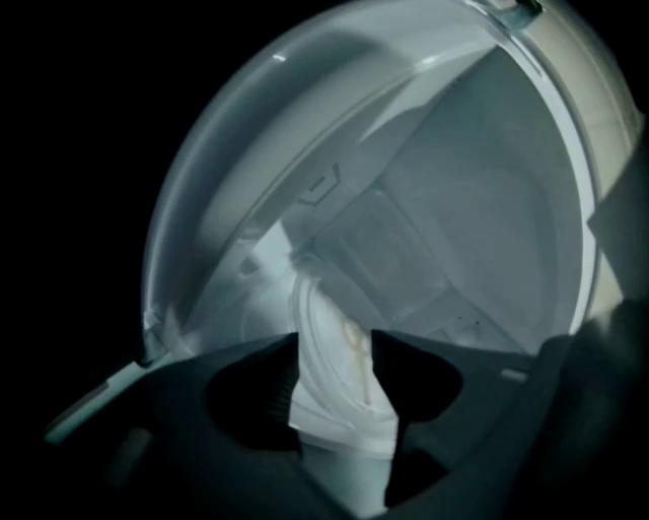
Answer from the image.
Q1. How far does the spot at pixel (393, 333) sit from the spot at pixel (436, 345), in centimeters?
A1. approx. 2.6 cm

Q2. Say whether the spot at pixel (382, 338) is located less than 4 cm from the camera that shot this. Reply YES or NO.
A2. NO

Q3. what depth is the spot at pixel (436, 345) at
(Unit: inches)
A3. approx. 1.9 in

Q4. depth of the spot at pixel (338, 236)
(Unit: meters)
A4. approx. 0.287 m

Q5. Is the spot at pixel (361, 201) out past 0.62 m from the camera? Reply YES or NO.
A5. NO

